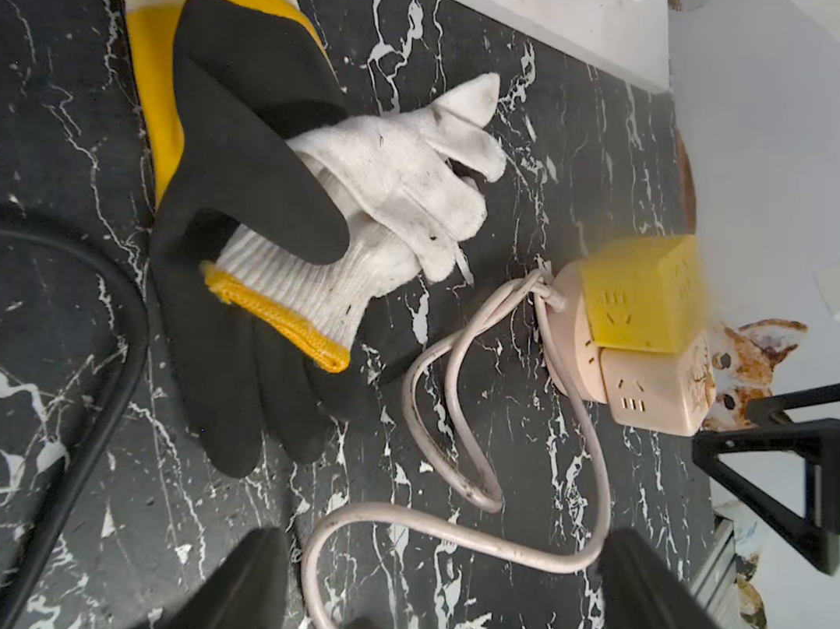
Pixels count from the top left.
aligned with the gloves at (365, 191) within 18 millimetres? Write 1 for yes and 0 for no.
=> 0
How much approach distance remains between the fingertips and the gloves at (365, 191), in millimeters? Spell it out.
=> one hundred sixty-eight millimetres
